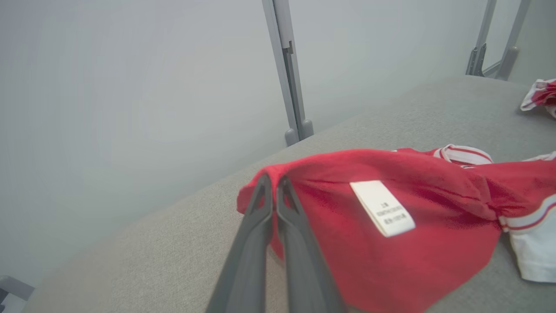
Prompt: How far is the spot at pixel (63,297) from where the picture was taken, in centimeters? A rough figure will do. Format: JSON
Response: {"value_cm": 30}

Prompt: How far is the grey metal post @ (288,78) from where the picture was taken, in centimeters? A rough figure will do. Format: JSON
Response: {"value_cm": 67}

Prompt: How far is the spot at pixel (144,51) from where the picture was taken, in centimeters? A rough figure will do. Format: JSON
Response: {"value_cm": 46}

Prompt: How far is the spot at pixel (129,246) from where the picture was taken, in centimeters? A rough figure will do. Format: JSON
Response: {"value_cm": 34}

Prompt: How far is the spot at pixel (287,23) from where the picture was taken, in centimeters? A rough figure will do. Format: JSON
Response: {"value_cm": 58}

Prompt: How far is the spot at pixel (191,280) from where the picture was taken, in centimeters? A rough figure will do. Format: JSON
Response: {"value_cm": 26}

